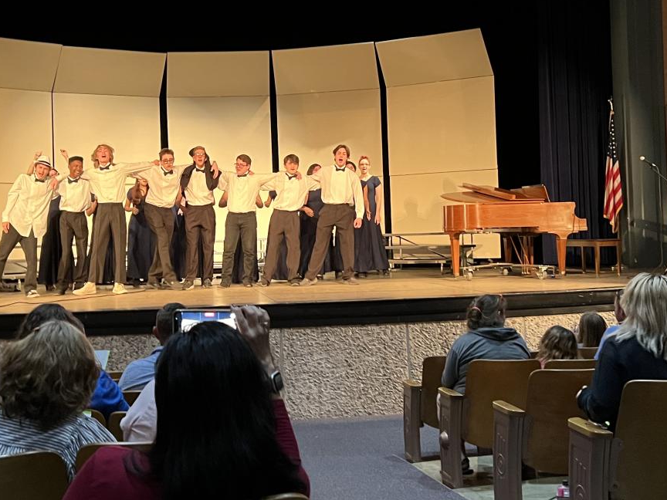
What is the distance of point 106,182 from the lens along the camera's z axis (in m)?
9.91

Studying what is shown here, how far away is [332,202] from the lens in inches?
424

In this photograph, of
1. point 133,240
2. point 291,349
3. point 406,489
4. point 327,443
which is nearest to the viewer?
point 406,489

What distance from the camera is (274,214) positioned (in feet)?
34.6

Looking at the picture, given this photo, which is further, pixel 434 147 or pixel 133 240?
pixel 434 147

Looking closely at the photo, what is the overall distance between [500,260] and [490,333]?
29.0 ft

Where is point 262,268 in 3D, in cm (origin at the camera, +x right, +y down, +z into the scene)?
(-87, 22, 1223)

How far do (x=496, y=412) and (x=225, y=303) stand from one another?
13.3ft

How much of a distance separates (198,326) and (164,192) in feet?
27.9

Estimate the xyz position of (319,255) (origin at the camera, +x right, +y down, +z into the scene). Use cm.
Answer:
(-16, 6, 1064)

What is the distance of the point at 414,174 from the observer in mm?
14137

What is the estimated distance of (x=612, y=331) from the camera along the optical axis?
3987 mm

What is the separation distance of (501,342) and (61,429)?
3035mm

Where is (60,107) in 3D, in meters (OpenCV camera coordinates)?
(-3.75, -1.96, 13.46)

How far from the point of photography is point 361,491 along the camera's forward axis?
15.3 ft

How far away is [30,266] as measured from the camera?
976 cm

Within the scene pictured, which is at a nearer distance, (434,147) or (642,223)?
(642,223)

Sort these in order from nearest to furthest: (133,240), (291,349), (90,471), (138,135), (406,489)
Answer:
(90,471)
(406,489)
(291,349)
(133,240)
(138,135)

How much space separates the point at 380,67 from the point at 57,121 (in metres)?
4.60

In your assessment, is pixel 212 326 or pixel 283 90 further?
pixel 283 90

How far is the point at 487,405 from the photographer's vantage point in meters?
4.63

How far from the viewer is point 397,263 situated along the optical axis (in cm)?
1402

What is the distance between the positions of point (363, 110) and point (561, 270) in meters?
4.82
